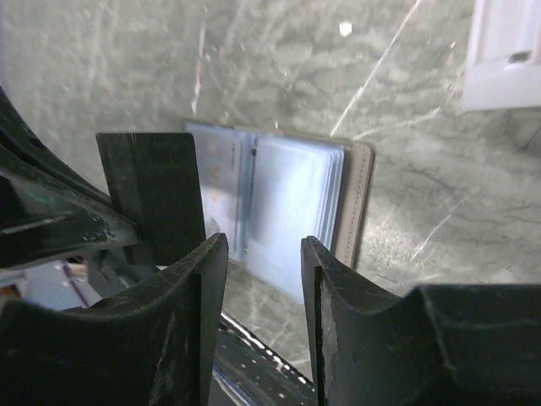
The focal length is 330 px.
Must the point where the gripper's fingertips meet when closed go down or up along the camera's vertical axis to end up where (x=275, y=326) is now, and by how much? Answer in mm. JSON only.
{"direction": "down", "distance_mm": 77}

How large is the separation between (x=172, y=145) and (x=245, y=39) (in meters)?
0.094

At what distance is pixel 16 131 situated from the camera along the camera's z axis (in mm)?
188

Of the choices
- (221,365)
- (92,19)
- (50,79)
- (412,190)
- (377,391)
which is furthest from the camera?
(50,79)

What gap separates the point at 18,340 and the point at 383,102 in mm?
171

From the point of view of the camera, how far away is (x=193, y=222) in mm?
197

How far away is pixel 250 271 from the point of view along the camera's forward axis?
0.254 metres

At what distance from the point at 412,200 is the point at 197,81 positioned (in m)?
0.182

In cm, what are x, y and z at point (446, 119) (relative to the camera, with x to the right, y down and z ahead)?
(7.9, -3.7, 15.3)

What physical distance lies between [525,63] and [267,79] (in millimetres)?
137

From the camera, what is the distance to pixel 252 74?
22.0 cm

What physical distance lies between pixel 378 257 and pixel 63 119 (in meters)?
0.441

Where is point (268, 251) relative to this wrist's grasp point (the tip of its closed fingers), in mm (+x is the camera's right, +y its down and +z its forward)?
(-3, 17, 74)

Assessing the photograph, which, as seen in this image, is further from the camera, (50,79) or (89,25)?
(50,79)

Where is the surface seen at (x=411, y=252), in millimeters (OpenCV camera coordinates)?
(70, 27, 174)

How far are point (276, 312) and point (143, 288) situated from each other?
0.560ft

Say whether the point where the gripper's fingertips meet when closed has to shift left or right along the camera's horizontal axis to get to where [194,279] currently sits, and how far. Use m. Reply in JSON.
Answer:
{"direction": "left", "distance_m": 0.020}

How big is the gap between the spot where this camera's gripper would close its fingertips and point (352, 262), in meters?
0.068

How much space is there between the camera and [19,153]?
183mm

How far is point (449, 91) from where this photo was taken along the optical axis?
150mm

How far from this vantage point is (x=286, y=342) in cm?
24.2

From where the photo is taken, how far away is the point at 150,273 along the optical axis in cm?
35.1

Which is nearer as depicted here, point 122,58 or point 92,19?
point 122,58

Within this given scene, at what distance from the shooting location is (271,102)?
0.215m

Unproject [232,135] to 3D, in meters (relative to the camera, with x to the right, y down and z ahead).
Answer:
(-0.031, -0.045, 0.229)

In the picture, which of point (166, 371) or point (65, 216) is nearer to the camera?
point (166, 371)

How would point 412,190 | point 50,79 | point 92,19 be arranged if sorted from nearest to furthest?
1. point 412,190
2. point 92,19
3. point 50,79
